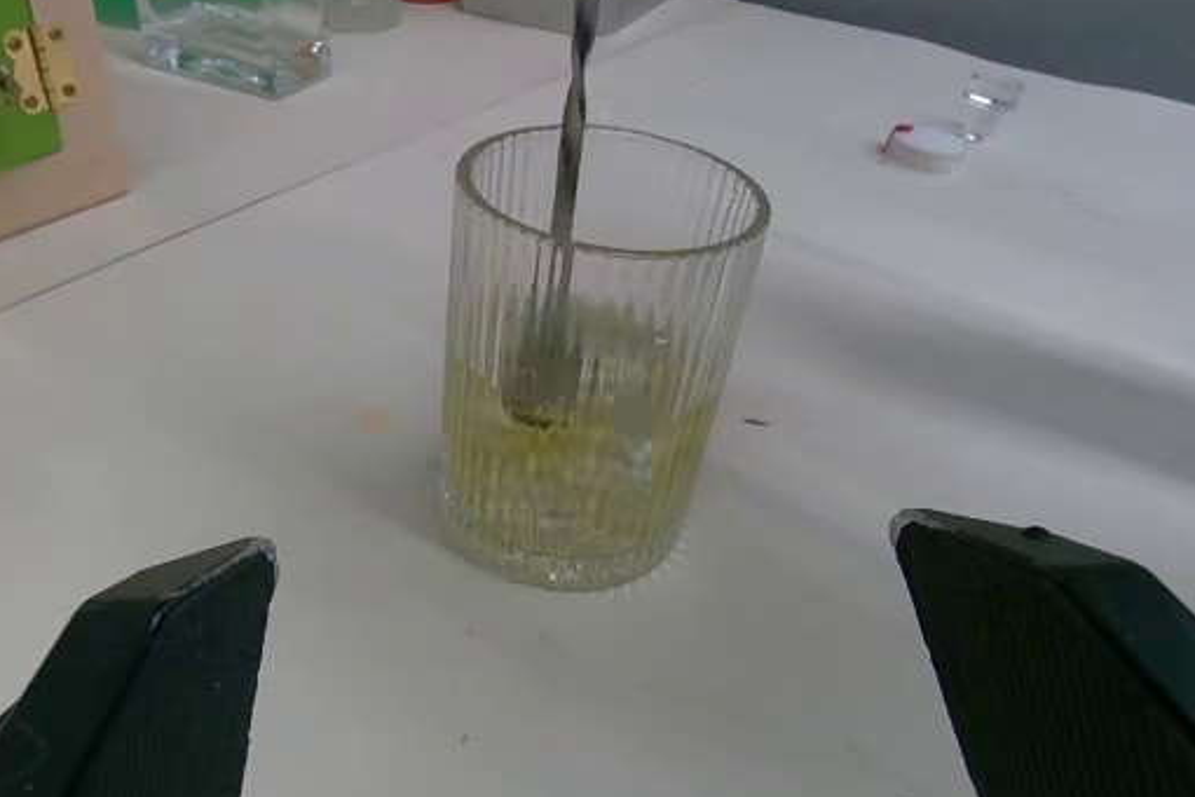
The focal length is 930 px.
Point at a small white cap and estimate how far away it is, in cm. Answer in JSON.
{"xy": [926, 148], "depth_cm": 46.7}
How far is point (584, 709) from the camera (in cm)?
21.0
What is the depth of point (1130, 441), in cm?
30.1
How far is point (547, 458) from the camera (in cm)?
22.2
